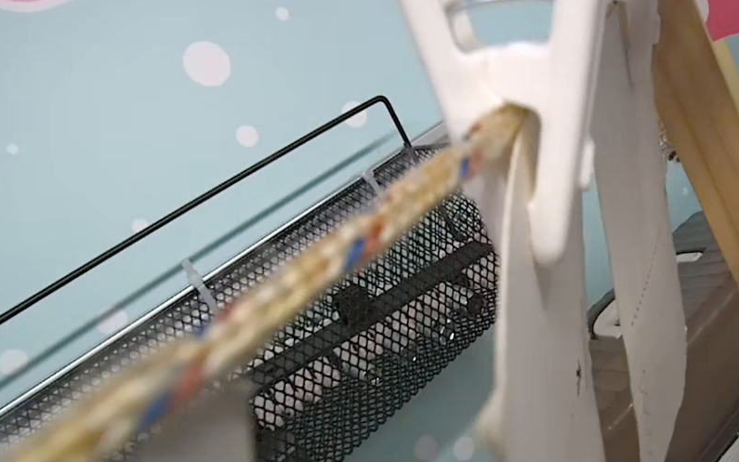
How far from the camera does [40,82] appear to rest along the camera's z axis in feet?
1.62

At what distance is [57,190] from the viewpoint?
490 mm

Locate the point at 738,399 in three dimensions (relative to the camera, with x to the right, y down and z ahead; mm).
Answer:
(282, 121, 420)

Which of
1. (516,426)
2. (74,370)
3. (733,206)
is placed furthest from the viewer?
(74,370)

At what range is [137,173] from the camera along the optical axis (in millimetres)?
504

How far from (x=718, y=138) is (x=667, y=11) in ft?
0.16

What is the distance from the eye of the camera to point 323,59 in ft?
1.80

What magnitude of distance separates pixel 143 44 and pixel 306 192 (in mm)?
140

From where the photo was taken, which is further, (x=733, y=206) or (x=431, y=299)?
(x=431, y=299)

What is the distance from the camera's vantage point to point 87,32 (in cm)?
50.5

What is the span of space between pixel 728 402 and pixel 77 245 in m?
0.47

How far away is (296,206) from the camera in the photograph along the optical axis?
1.735ft

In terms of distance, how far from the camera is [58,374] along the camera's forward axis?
0.44m

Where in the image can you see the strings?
[272, 306]

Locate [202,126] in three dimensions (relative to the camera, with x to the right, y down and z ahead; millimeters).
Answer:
(-111, -69, 520)

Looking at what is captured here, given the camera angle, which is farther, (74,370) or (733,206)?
(74,370)

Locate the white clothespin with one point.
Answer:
[521,63]

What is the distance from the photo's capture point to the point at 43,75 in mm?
495

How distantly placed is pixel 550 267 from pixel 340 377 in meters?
0.29
